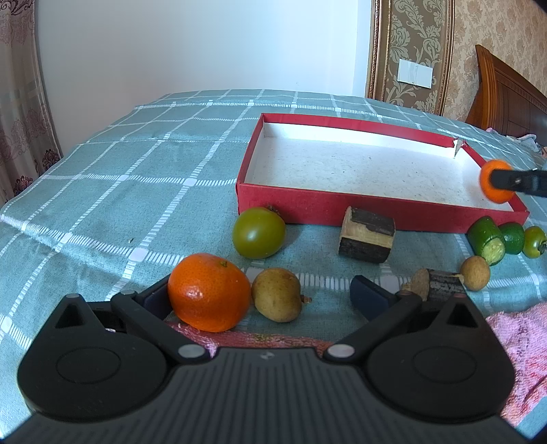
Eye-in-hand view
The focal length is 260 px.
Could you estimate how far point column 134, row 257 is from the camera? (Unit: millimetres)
Depth: 168 millimetres.
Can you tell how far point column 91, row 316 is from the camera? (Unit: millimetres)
Roughly 68 millimetres.
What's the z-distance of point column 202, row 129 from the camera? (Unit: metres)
It's about 0.372 metres away.
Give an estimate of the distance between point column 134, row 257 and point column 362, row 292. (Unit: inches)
About 6.1 inches.
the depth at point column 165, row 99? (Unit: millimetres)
Around 586 millimetres.
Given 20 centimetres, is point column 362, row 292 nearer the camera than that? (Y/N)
Y
